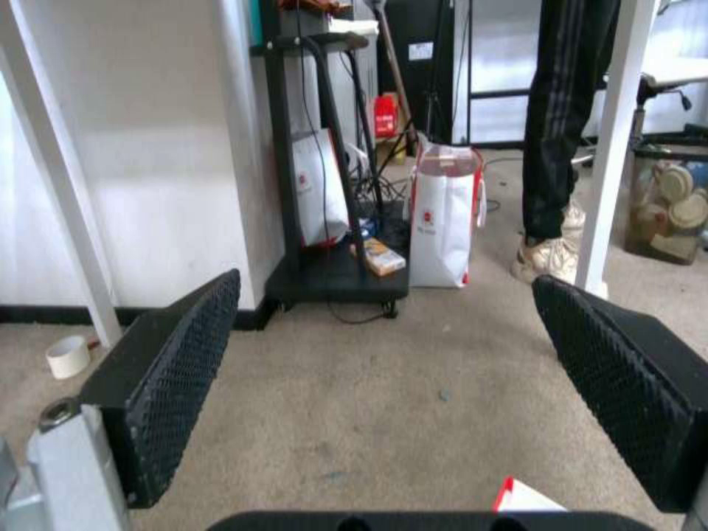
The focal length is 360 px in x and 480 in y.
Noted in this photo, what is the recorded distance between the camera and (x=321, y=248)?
1.198 meters

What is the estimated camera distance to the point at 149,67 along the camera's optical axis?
0.828 meters

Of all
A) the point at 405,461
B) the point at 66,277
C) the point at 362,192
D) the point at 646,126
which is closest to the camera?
the point at 405,461

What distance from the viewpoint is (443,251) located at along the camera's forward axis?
3.490ft

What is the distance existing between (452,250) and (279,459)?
0.665m

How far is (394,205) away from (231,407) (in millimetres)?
911

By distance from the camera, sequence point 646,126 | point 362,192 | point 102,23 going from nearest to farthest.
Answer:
point 102,23 → point 362,192 → point 646,126

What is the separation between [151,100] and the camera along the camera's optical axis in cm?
85.2

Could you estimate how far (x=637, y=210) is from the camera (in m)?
1.180

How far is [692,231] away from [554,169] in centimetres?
52.9

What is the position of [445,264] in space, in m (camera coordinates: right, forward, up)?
(0.278, 1.079, 0.012)

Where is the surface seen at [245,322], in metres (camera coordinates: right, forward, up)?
(-0.302, 1.008, -0.113)

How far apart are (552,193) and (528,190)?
0.223 feet

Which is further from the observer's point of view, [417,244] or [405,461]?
[417,244]

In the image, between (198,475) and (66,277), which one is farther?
(66,277)

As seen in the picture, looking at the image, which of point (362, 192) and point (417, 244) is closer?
point (417, 244)

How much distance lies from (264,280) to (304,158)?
0.971 ft

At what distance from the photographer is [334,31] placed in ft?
3.113

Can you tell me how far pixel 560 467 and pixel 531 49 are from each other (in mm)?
2476

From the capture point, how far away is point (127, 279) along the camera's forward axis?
102.9 cm

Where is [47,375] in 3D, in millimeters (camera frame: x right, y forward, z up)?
(-810, 938, -210)

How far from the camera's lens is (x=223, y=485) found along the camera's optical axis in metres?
0.636

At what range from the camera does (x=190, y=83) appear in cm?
82.6
